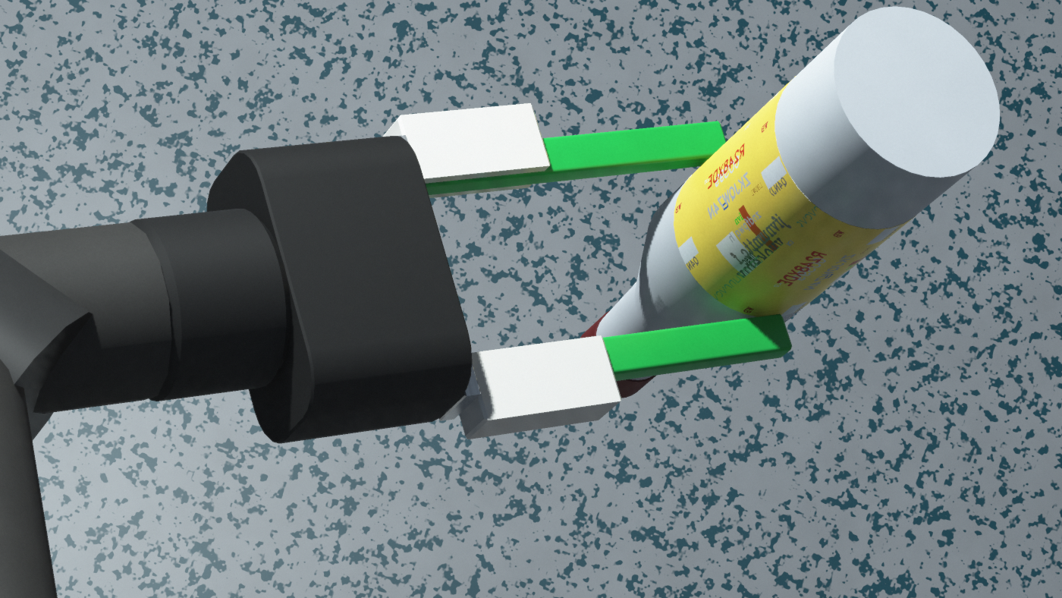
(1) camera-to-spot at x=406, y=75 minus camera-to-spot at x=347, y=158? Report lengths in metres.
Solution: 1.47 meters
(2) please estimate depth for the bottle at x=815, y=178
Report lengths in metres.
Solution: 1.01 meters
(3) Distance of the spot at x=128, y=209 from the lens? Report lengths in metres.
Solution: 2.43 meters
